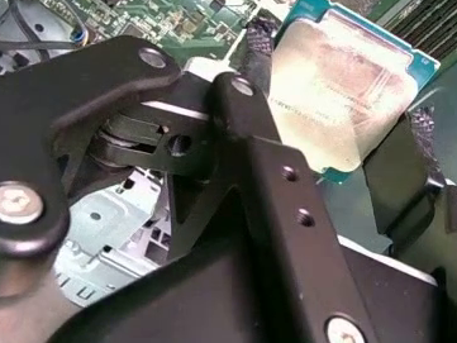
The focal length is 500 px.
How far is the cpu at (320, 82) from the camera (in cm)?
14.9
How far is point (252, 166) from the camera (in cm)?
8.5
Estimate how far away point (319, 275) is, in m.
0.07
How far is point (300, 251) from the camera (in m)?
0.07
